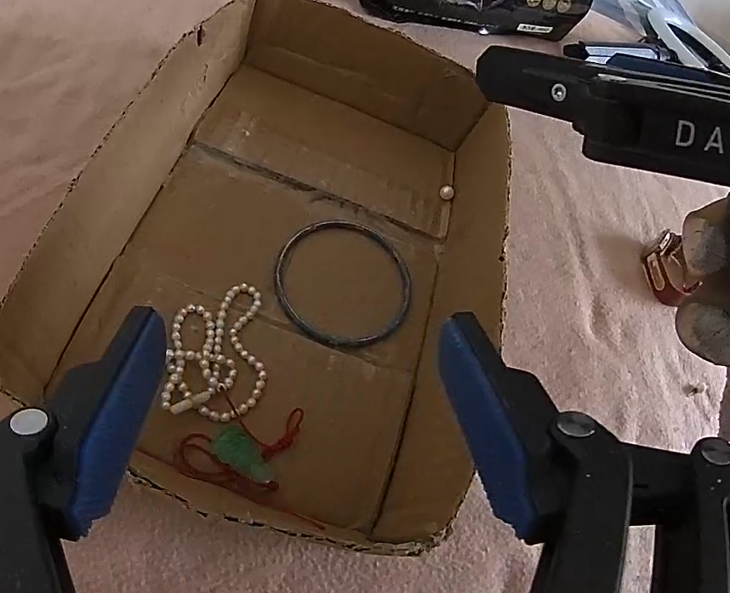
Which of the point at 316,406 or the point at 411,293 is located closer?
the point at 316,406

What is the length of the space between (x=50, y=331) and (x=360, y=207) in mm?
173

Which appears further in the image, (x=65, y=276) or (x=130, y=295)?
(x=130, y=295)

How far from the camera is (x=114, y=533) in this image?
0.604 ft

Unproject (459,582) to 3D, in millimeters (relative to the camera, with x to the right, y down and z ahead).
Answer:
(48, 138, 222)

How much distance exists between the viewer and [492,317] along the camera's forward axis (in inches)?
8.63

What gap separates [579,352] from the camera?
29.9 centimetres

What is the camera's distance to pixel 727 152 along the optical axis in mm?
103

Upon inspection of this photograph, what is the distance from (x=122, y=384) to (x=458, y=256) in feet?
0.687

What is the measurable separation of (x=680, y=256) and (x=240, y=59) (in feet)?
1.197

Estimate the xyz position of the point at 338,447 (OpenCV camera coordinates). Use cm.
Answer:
(-1.0, 6.8, 22.7)

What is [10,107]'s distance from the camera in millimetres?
241

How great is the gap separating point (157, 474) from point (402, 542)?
89 mm

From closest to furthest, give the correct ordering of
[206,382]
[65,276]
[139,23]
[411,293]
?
1. [65,276]
2. [206,382]
3. [411,293]
4. [139,23]

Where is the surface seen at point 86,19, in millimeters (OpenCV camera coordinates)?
(-192, -185, 288)

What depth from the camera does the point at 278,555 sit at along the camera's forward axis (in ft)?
0.669

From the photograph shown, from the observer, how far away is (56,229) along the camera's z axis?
0.553 ft

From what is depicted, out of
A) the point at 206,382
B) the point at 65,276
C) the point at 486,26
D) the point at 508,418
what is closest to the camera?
the point at 508,418

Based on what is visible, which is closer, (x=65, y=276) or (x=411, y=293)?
(x=65, y=276)

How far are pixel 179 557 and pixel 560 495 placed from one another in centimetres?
17.3

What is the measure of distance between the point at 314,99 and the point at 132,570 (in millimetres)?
281

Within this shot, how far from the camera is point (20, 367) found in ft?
0.534

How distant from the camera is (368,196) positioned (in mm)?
291
